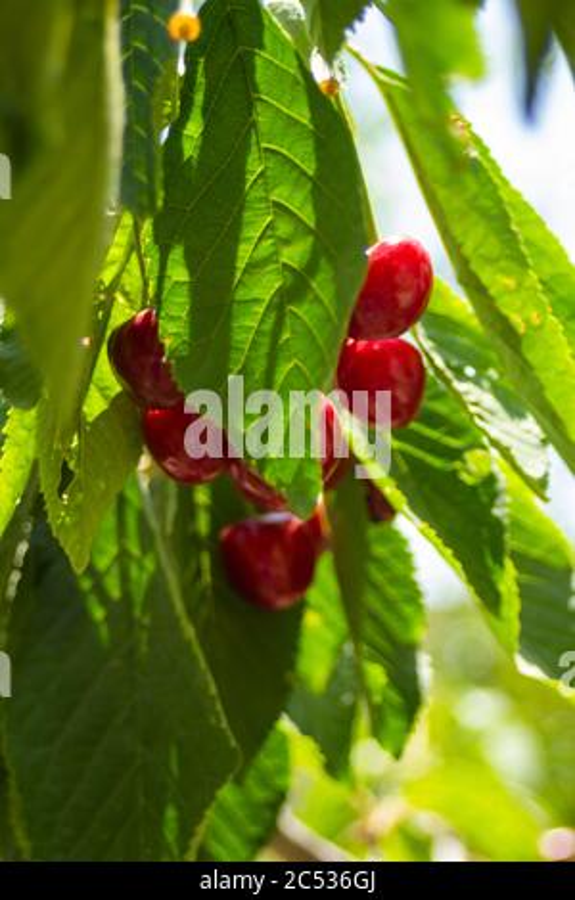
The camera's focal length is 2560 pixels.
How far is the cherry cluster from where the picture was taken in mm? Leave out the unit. 538
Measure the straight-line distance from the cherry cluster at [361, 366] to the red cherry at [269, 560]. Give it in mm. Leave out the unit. 85
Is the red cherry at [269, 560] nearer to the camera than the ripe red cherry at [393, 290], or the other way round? ripe red cherry
